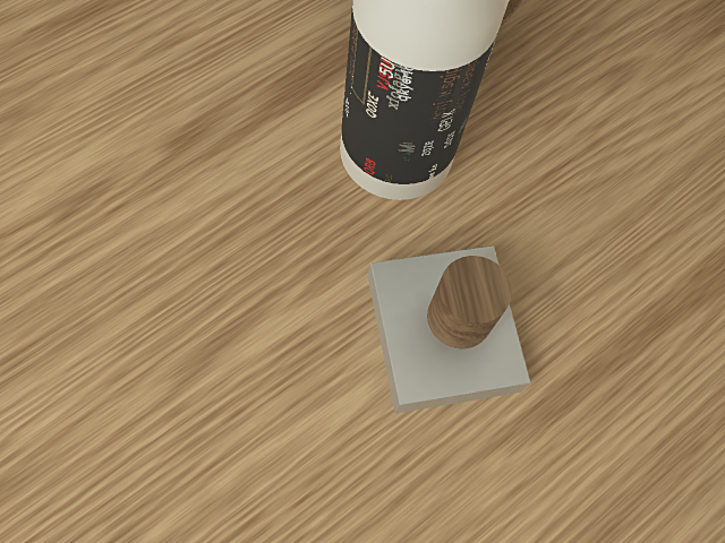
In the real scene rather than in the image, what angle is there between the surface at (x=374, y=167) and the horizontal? 90 deg
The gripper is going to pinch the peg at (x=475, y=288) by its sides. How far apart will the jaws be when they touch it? 0.027 m
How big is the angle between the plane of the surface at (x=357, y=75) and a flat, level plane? 90 deg
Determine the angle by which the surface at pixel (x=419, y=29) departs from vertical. 23 deg
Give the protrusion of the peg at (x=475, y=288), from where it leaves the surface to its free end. 0.033 m
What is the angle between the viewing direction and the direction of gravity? 23 deg
